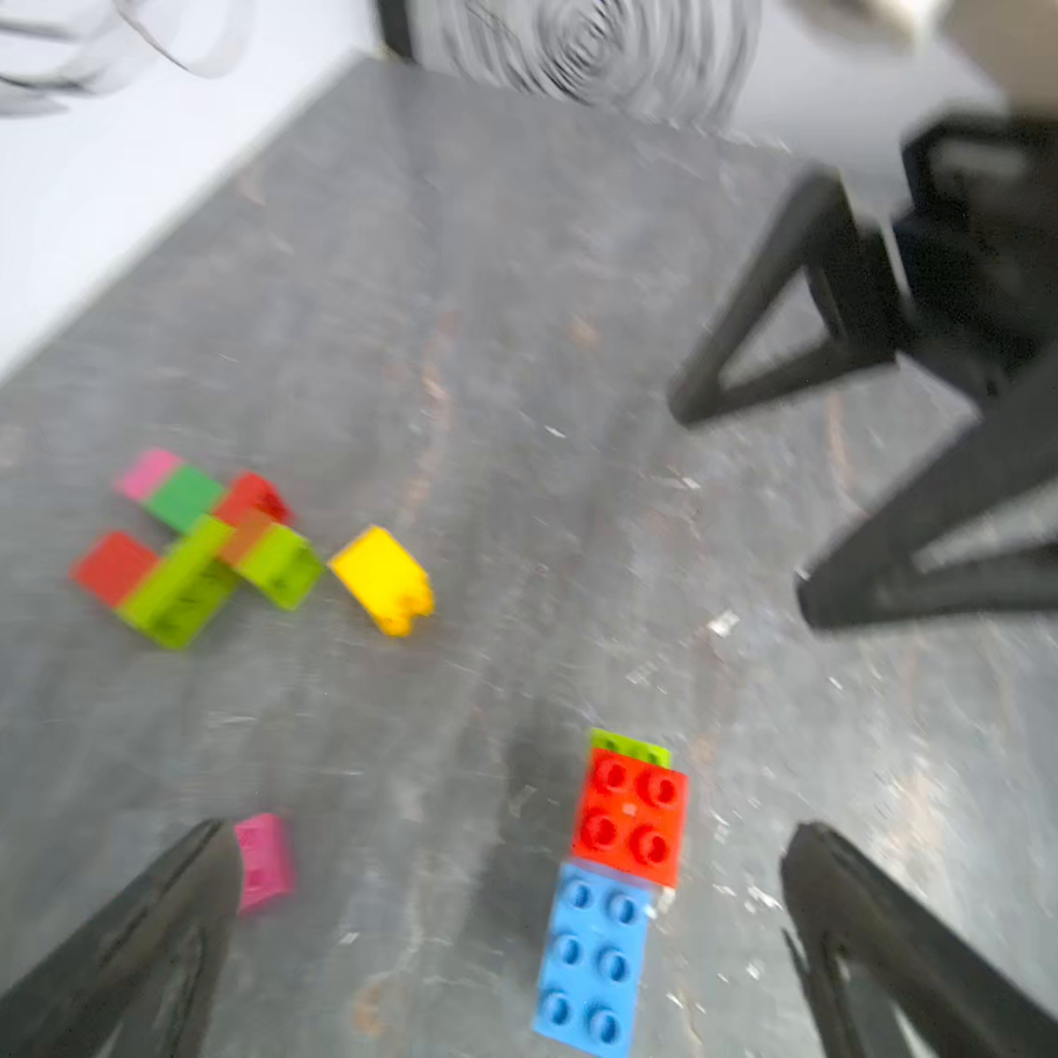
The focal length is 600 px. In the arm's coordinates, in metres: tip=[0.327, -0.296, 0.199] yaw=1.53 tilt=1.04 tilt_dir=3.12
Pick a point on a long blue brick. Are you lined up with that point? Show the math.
Long blue brick: pixel (592, 961)
Where the gripper would land if it went straight down: (534, 912)
Gap right in the image ≈ 0.020 m
Gap up in the image ≈ -0.015 m
Image right, in the arm's axes = (cos(yaw), sin(yaw)) = (cos(1.53), sin(1.53)) = (0.041, 0.999)
Image up, in the arm's axes = (-sin(yaw), cos(yaw)) = (-0.999, 0.041)
Move = gap right × image right + gap up × image up = 0.020 × (0.041, 0.999) + (-0.015) × (-0.999, 0.041) = (0.016, 0.019) m
New position = tip + move = (0.327, -0.296) + (0.016, 0.019) = (0.343, -0.277) m
Distance to move = √(0.016² + 0.019²) = 0.025 m
Lined up (within 0.02 m)? 0.025 ≥ 0.02, so no
